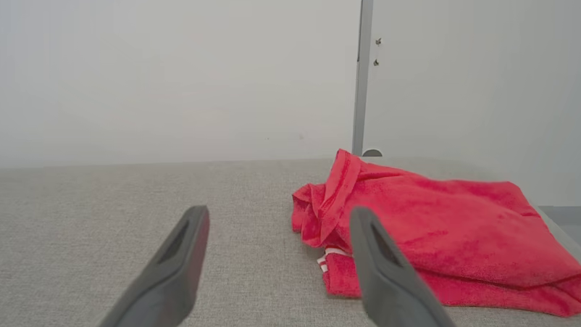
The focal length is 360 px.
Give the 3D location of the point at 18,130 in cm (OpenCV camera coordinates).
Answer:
(-52.9, -6.4, 65.4)

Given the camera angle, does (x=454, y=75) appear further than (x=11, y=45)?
Yes

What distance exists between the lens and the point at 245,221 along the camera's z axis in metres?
0.351

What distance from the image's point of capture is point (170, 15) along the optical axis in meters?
0.596

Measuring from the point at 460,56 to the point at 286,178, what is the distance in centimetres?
50.4

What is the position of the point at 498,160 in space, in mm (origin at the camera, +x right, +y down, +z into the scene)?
(468, -6, 815)

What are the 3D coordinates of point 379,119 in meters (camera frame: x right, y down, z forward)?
(0.188, -0.094, 0.765)

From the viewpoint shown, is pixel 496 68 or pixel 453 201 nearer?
pixel 453 201

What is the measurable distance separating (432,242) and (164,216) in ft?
0.831

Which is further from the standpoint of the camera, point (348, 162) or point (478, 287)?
point (348, 162)

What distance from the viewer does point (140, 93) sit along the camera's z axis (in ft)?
2.123

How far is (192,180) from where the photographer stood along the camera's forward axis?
0.427 metres

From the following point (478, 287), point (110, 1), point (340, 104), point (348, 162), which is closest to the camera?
point (478, 287)

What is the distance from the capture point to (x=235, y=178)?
0.432 metres

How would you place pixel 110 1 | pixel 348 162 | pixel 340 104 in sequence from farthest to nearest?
1. pixel 340 104
2. pixel 110 1
3. pixel 348 162

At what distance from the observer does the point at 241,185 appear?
0.415m

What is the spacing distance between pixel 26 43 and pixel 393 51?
68.1 cm

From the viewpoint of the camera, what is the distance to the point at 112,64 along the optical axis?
0.620 meters

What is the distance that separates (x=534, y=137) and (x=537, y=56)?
178 millimetres

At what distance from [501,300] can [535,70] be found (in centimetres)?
63.6

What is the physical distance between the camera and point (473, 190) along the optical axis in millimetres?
369

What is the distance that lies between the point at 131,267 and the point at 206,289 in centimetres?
7.2

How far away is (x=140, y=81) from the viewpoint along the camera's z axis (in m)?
0.638
